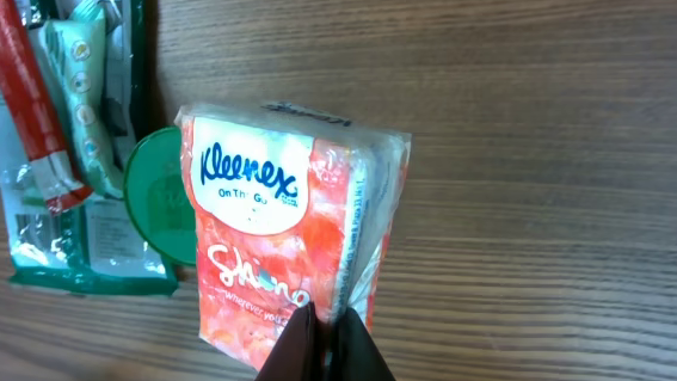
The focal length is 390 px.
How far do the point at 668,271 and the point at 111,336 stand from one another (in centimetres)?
39.4

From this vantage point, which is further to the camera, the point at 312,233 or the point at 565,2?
the point at 565,2

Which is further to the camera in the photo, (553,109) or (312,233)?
(553,109)

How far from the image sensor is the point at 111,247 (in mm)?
277

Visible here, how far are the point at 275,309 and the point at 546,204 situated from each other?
0.18 metres

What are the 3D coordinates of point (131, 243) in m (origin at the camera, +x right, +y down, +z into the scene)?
(-0.149, 0.038, 0.273)

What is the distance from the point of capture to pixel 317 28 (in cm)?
22.1

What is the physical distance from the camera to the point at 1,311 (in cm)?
34.1

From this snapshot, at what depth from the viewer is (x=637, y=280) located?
222mm

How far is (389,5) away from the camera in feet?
0.69

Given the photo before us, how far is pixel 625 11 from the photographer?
0.19 metres

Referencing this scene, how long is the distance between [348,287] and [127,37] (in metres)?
0.22

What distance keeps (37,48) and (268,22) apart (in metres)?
0.14

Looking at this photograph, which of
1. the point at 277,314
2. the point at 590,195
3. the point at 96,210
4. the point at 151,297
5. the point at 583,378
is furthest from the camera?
the point at 151,297

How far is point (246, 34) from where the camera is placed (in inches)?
9.04

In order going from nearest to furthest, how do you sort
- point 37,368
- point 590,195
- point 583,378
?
point 590,195
point 583,378
point 37,368

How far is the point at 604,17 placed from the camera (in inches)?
7.55

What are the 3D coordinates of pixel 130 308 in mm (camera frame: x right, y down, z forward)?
(-168, 96, 307)

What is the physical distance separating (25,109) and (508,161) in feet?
0.92

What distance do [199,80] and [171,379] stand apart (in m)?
0.24

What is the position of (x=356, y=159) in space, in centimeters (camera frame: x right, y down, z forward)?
(0.4, -0.6, 7.9)

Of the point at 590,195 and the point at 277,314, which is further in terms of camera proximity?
the point at 590,195

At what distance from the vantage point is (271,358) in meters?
0.07
